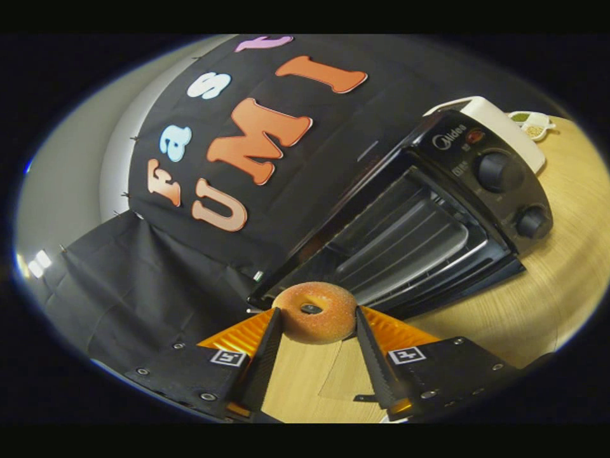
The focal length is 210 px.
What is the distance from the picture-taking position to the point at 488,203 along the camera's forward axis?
0.123m

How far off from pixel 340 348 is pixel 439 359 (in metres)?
0.349

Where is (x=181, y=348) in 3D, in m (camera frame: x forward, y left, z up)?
(0.070, 0.061, -0.064)

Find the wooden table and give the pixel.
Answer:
(567,280)

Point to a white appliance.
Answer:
(509, 123)

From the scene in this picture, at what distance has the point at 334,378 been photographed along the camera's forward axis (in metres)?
0.270

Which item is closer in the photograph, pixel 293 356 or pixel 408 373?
pixel 408 373

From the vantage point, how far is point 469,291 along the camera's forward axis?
0.165 m

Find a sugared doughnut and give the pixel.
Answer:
(316,312)

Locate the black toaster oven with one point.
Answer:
(414, 222)

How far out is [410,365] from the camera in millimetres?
57

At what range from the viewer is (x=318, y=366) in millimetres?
343

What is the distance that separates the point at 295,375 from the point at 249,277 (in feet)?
2.615

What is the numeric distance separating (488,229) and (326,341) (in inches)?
7.01

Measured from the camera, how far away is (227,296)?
1.052 meters

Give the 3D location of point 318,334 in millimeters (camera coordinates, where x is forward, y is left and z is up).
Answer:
(127, -8, -84)

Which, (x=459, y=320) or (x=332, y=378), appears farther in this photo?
(x=332, y=378)

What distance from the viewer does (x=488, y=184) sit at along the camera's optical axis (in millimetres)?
114

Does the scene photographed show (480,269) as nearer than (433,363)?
No

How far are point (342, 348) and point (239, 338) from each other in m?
0.323

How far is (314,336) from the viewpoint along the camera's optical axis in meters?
0.128
